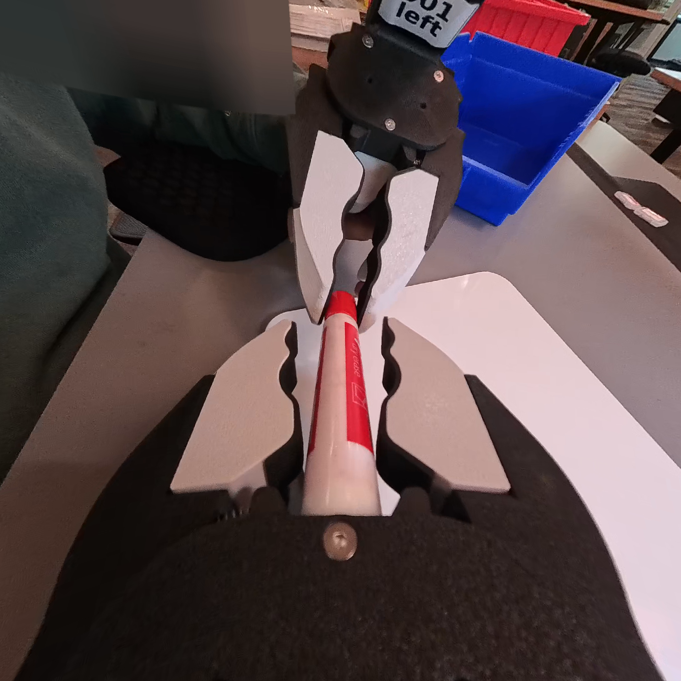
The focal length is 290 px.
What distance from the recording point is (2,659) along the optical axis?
105 mm

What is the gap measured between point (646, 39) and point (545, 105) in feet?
20.896

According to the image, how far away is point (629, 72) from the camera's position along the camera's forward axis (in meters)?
2.553

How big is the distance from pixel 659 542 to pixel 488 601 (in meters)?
0.208

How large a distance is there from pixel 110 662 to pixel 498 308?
27.7cm

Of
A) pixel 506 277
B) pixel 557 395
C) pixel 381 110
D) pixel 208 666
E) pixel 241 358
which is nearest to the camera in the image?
pixel 208 666

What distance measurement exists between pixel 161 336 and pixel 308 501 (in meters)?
0.170

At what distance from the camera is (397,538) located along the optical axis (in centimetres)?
5.0

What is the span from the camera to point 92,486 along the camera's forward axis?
0.451 ft

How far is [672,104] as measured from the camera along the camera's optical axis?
1.460 m

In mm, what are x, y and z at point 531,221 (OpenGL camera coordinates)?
(227, 142, -340)

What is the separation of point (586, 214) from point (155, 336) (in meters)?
0.499

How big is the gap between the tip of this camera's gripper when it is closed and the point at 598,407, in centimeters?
20.4

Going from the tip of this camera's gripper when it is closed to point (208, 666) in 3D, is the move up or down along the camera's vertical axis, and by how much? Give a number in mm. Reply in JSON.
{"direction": "down", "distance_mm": 51}

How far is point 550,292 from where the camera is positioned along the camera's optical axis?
27.0cm

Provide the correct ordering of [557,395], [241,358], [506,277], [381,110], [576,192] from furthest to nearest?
[576,192] → [506,277] → [557,395] → [381,110] → [241,358]

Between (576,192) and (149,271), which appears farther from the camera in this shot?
(576,192)

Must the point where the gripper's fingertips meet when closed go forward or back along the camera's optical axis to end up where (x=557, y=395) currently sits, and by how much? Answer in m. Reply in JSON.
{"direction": "forward", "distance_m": 0.061}

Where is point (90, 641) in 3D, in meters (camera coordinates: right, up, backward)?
(-0.034, -0.041, -0.039)

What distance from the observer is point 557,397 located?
205 mm

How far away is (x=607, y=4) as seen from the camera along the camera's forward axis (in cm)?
197.2

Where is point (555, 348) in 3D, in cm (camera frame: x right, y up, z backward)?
(17.4, -0.6, -23.1)

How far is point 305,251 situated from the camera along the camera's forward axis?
0.139 metres

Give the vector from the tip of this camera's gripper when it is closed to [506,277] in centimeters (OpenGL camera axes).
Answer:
(15.9, 5.2, -12.9)

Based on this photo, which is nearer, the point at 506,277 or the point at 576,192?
the point at 506,277

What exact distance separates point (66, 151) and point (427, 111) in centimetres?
21.9

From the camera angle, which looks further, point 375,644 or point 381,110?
point 381,110
